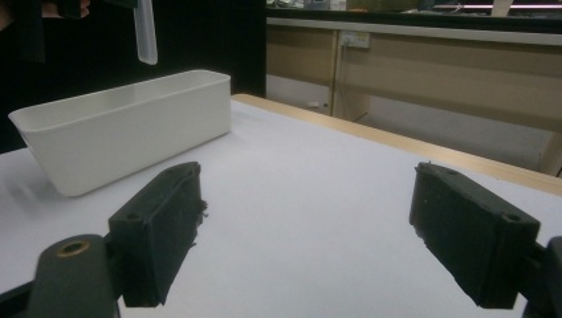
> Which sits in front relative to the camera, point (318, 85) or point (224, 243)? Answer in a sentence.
That would be point (224, 243).
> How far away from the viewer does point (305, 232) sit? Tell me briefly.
Around 29.1 centimeters.
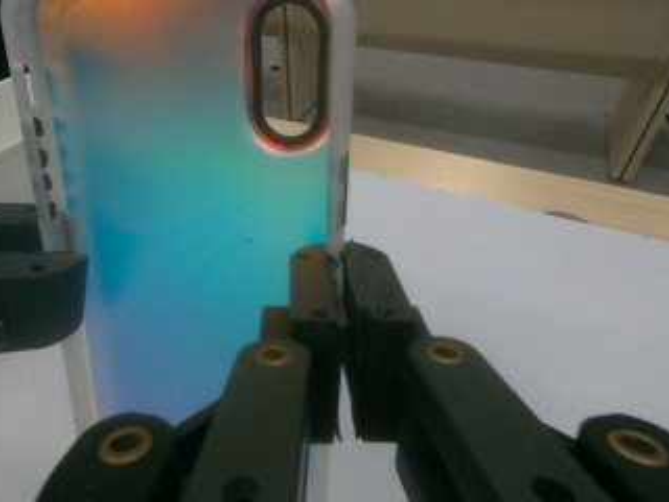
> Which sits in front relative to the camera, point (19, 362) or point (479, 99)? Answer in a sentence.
That would be point (19, 362).
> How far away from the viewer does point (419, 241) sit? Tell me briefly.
Around 33.4 centimeters.
